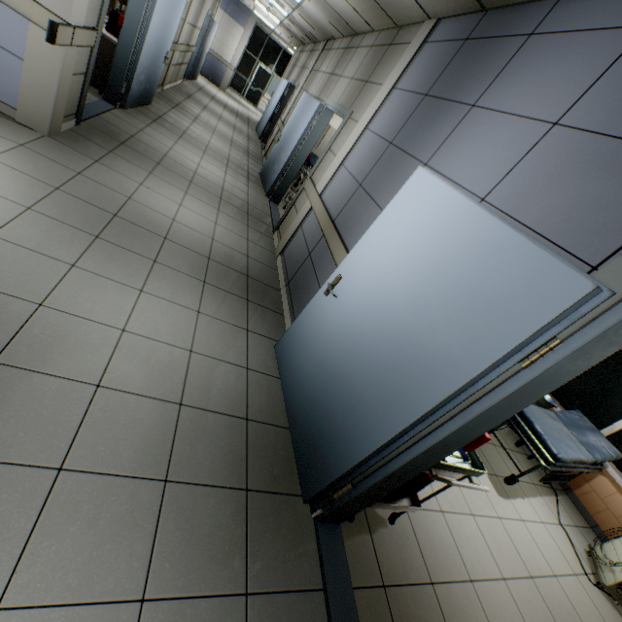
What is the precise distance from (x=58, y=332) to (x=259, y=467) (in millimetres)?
1568

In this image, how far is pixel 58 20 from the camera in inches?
115

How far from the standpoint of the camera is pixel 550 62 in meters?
1.88

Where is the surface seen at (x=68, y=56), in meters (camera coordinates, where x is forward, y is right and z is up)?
(3.17, -2.47, 2.59)

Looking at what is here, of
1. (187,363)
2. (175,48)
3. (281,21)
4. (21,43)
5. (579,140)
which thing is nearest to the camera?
(579,140)

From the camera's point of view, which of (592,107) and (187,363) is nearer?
(592,107)

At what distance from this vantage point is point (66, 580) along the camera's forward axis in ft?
4.17

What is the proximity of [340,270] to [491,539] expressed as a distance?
299 centimetres

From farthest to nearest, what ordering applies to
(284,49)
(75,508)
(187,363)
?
(284,49)
(187,363)
(75,508)

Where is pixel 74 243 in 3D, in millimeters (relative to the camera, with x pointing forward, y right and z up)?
(2594, -1974, 563)

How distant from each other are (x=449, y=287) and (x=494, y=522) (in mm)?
3019

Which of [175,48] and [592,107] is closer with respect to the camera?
[592,107]

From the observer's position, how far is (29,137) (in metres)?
3.29

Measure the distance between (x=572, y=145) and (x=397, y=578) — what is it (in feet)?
9.31

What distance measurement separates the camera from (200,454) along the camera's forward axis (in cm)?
196

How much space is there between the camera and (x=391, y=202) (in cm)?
234

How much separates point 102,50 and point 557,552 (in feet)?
30.7

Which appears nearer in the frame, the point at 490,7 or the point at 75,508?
the point at 75,508

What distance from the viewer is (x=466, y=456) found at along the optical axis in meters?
2.12

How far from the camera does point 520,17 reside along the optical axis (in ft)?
7.40

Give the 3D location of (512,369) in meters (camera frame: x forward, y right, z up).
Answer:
(1.39, 0.90, -0.26)

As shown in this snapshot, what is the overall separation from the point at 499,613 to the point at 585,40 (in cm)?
395

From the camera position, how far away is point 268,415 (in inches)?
98.4
